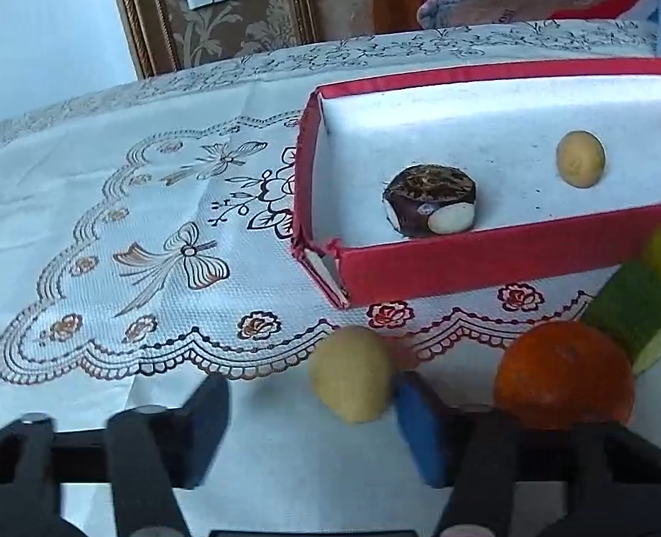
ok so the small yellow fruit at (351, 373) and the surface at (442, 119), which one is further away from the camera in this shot The surface at (442, 119)
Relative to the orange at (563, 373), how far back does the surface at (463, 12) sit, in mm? Roughly 915 mm
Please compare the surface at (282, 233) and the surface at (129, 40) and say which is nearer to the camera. The surface at (282, 233)
